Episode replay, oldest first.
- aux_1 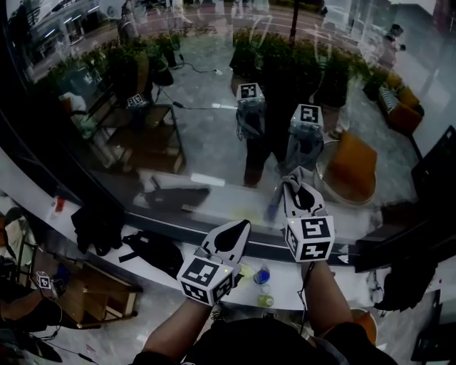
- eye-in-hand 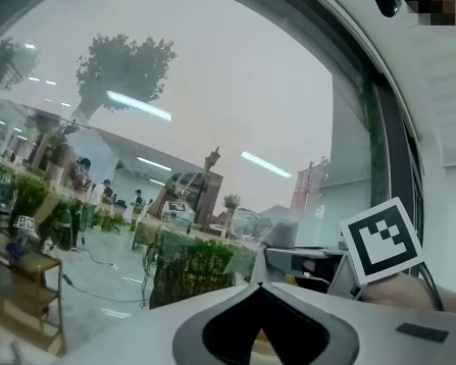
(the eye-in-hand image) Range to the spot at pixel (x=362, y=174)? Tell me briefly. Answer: That's 70.5cm.
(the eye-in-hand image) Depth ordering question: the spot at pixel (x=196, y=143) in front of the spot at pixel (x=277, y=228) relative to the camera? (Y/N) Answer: N
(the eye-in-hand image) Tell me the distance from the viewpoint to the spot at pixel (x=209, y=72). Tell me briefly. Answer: About 62.1cm from the camera.
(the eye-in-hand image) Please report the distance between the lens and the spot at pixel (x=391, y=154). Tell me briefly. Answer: 58.9cm.
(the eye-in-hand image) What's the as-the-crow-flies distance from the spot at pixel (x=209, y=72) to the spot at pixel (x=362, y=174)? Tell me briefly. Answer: I get 94.8cm.
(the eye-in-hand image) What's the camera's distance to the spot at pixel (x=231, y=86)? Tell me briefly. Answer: 63.4cm.
